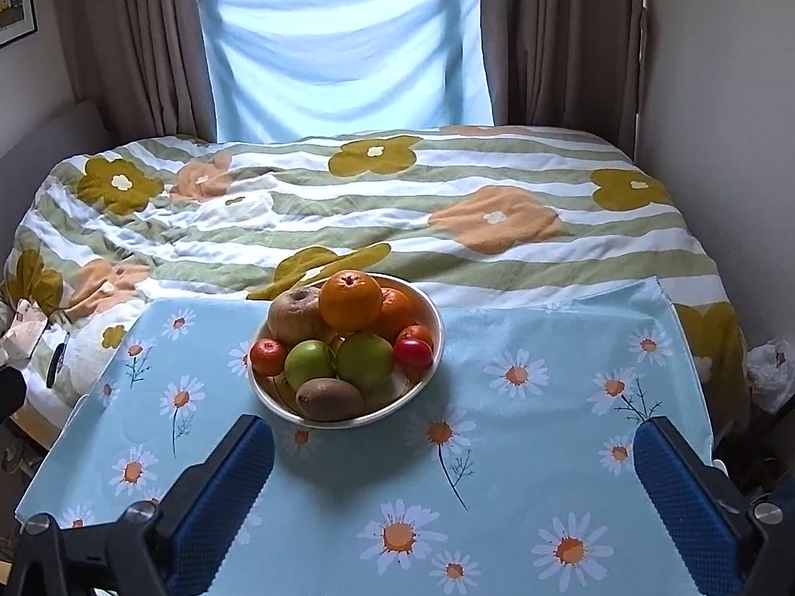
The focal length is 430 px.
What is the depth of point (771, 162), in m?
0.707
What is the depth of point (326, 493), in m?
0.327
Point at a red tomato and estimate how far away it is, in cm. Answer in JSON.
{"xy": [269, 353], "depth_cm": 37.8}
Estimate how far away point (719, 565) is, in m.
0.064
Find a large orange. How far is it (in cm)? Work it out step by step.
Location: (350, 300)
Edge pixels: (319, 301), (382, 301)
Apparent size = 382 − 319 = 63 px
True size ≈ 5.8 cm
Distance from the camera = focal length × true size ÷ apparent size = 430 × 5.8 ÷ 63 = 39.6 cm
